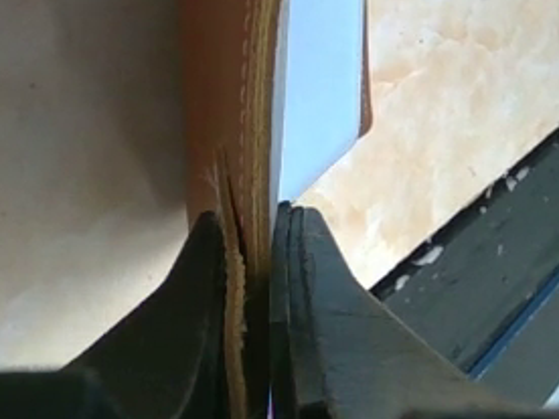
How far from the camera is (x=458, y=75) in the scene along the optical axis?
29.8cm

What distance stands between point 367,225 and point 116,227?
10.0cm

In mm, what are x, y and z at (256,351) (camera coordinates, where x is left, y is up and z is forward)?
(3, -17, 107)

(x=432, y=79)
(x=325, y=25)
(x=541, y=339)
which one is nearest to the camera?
(x=325, y=25)

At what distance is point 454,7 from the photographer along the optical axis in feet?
0.938

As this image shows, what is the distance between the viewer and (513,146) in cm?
34.0

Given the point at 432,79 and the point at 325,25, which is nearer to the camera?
the point at 325,25

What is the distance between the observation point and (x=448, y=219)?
1.027 ft

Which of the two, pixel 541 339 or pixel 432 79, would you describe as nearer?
pixel 432 79

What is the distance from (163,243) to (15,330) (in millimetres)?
41

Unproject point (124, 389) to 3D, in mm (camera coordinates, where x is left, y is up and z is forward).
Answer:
(13, -15, 77)

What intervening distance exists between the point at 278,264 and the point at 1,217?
0.082 metres

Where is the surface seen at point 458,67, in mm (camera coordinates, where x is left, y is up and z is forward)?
(-61, 49, 297)

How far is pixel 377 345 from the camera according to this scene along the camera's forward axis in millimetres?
93

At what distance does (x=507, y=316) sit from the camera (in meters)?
0.360

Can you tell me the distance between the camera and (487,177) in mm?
330

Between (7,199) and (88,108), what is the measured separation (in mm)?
26

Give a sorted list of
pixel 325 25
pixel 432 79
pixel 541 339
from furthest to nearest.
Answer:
pixel 541 339 > pixel 432 79 > pixel 325 25

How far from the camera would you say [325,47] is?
204 mm

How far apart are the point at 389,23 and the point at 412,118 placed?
3.5 centimetres

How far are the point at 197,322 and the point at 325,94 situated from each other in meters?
0.122

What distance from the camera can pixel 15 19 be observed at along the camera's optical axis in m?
0.166
